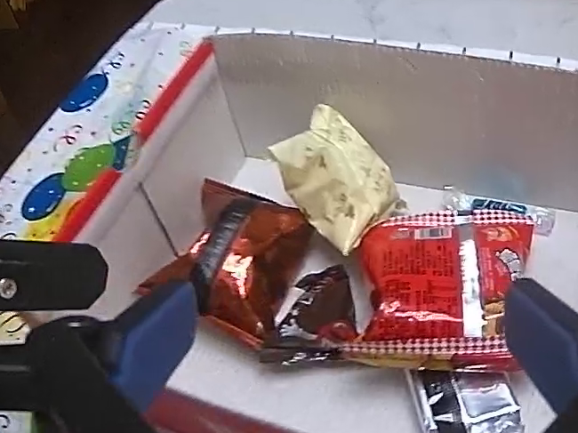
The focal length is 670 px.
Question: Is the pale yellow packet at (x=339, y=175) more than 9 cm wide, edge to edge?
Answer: no

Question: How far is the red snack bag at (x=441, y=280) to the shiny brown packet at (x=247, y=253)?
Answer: 10.8 cm

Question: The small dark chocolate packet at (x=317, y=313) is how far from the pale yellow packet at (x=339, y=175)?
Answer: 7.9 cm

